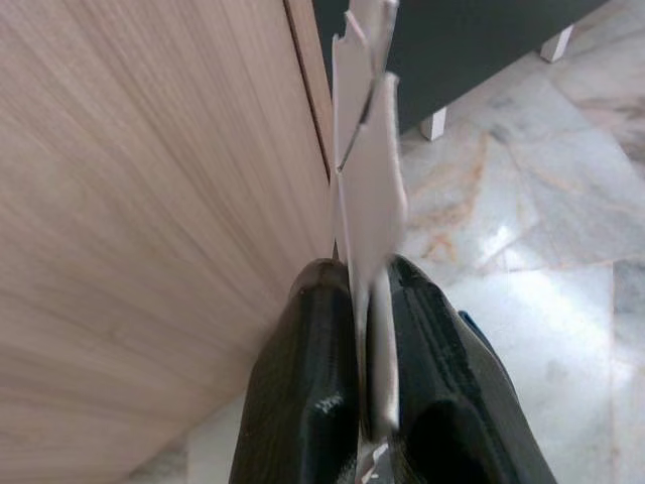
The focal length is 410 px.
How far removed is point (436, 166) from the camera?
3.045 ft

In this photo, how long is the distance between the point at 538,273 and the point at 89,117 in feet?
2.56

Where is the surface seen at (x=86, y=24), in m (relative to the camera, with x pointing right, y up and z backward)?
(-0.120, 0.109, -0.204)

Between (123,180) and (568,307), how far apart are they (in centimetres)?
76.0

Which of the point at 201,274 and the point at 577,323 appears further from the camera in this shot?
the point at 577,323

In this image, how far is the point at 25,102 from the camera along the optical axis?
0.21 metres

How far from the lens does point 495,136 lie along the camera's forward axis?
93.8cm

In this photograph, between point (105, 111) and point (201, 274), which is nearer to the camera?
point (105, 111)

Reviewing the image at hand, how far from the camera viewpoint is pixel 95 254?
307 mm

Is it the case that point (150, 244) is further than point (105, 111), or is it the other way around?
point (150, 244)

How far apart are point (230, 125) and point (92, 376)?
11.64 inches

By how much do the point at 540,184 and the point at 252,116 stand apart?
0.76m

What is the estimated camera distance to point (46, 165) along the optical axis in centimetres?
24.0

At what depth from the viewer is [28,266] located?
0.28 meters

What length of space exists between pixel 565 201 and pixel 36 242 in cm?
89.7

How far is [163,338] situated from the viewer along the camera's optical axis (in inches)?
17.25

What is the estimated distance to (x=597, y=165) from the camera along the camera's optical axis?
0.86 m

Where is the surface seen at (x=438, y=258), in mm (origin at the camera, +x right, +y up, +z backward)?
(230, -35, -827)

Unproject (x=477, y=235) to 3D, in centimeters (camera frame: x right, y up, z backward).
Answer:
(31.1, 1.2, -83.7)

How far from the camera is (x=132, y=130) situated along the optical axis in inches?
10.13

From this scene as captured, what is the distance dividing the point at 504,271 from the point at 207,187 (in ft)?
2.12

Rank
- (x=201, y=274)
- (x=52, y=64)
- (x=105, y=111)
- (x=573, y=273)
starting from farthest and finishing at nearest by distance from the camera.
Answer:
(x=573, y=273), (x=201, y=274), (x=105, y=111), (x=52, y=64)

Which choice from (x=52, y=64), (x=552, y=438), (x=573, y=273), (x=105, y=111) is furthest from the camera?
(x=573, y=273)
